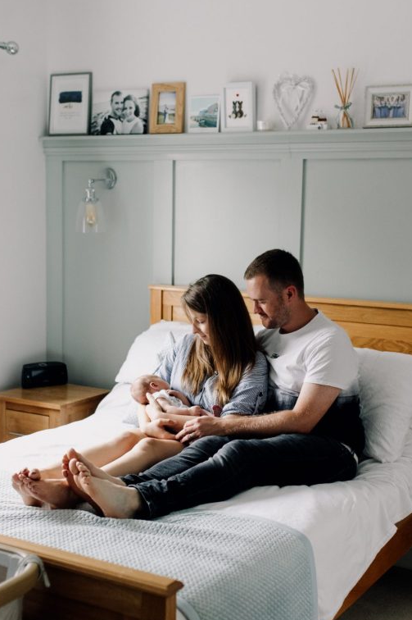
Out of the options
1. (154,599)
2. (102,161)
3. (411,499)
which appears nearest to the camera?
(154,599)

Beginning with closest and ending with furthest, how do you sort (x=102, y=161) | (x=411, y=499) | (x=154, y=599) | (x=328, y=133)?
(x=154, y=599) → (x=411, y=499) → (x=328, y=133) → (x=102, y=161)

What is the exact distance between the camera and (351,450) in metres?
2.76

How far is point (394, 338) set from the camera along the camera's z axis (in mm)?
3288

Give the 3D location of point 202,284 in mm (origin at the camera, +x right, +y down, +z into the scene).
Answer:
(-11, -88, 2868)

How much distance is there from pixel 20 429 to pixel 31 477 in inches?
64.6

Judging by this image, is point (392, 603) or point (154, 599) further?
point (392, 603)

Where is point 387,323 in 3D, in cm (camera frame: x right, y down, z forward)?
(72, 5, 331)

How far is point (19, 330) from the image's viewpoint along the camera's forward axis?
4.07 metres

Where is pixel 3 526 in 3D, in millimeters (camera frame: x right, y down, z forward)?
(-500, 534, 2048)

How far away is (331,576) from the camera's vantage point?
2.19 m

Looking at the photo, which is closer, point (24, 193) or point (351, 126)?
point (351, 126)

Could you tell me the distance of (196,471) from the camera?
91.4 inches

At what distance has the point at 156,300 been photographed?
3.84 meters

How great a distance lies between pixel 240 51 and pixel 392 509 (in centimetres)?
206

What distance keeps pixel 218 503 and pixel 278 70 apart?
1.98m

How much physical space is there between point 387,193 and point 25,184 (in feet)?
5.71

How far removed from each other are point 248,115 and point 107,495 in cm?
202

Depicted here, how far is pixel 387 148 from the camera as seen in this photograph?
3298 millimetres

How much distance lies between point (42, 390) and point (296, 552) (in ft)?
6.99

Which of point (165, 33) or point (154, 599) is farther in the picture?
point (165, 33)

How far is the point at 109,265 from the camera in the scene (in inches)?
159

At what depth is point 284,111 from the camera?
3.52 metres
